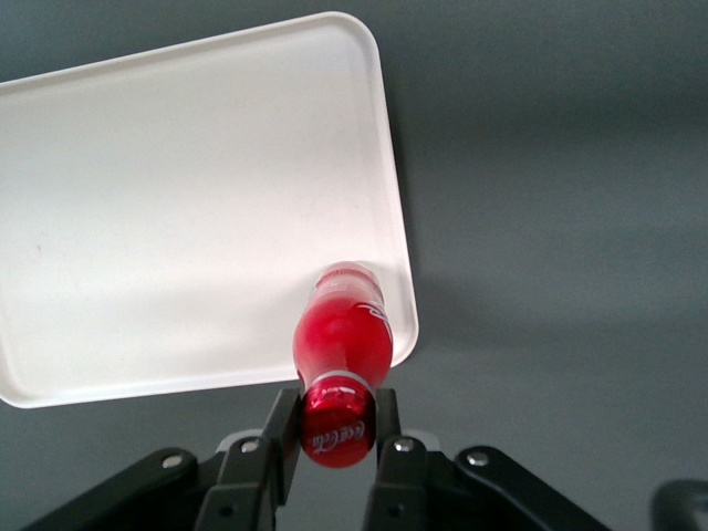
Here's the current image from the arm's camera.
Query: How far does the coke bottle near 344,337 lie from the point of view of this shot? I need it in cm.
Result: About 17.6 cm
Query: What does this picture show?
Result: My gripper is at the cap end of a red Coca-Cola bottle, over the edge of a white tray on a dark grey surface.
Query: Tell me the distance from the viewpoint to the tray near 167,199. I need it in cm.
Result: About 32.6 cm
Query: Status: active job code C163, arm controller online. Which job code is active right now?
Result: The active job code is C163.
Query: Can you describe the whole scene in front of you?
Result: A white rectangular tray with rounded corners takes up much of the upper left, resting on a plain dark grey surface. My two black gripper fingers reach up from the bottom, on either side of the cap of a red bottle that overlaps the tray's near edge. Apart from the bottle, the tray looks empty.
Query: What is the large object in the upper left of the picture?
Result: It is a white rectangular tray with rounded corners.
